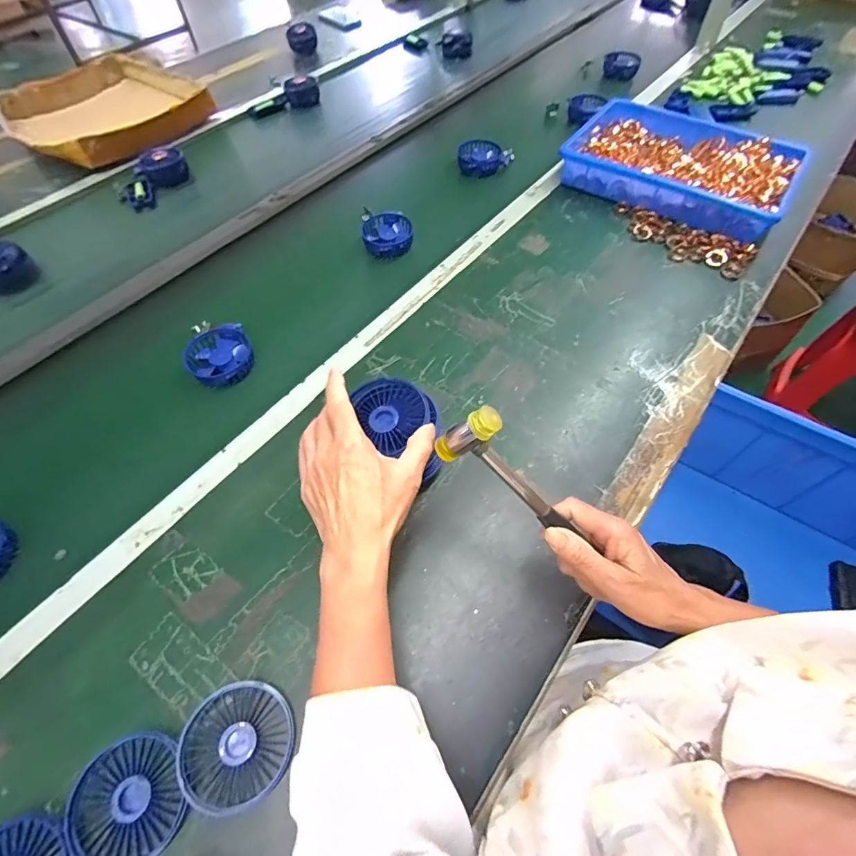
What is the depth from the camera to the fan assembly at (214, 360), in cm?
60.4
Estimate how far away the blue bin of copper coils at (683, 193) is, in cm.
77.5
